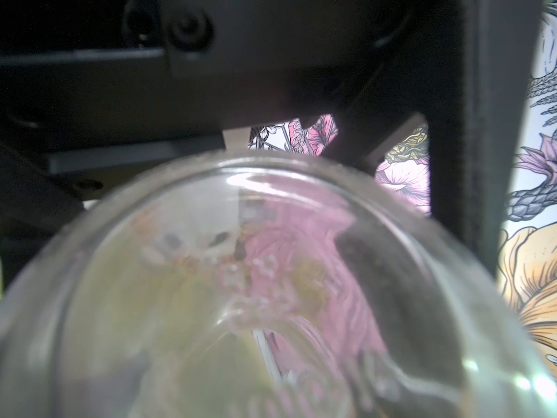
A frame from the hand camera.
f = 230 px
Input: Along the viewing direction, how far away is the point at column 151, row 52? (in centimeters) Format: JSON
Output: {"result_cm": 5}
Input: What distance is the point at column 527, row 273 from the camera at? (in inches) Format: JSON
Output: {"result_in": 15}
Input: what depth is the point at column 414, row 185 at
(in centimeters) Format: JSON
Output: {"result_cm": 43}
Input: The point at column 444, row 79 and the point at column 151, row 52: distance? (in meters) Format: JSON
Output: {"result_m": 0.06}
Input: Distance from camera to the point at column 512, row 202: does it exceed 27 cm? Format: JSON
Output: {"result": true}
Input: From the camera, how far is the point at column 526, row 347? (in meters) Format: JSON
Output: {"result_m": 0.05}
